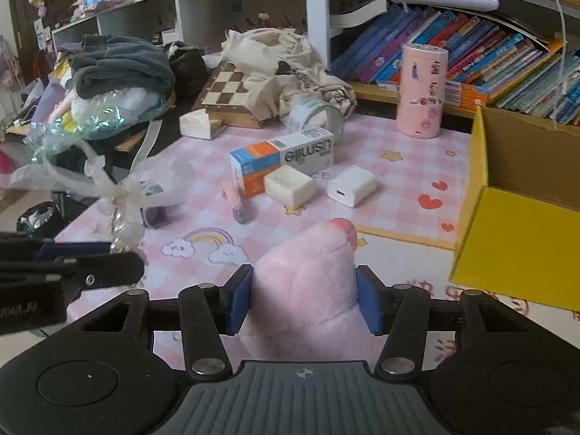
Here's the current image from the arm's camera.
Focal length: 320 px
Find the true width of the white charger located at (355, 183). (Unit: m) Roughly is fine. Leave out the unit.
0.06
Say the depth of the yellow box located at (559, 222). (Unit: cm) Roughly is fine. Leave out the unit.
20
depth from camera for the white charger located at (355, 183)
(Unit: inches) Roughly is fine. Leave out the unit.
16
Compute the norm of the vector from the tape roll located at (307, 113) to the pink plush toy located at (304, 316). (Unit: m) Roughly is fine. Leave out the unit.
0.40
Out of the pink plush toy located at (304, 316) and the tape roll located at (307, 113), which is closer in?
pink plush toy
